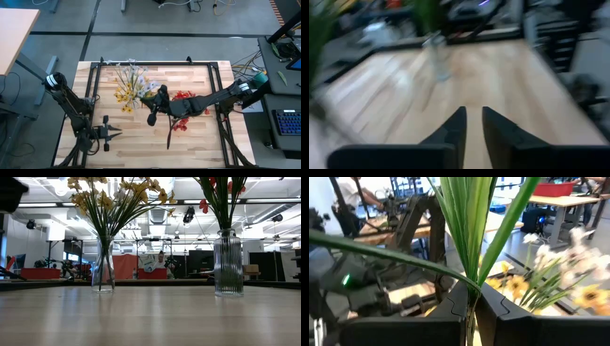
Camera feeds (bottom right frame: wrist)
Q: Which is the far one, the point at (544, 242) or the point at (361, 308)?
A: the point at (544, 242)
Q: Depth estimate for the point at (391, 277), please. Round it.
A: 36 cm
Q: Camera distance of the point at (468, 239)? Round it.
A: 9 cm
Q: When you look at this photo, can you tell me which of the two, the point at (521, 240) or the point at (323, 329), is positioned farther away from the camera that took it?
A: the point at (521, 240)
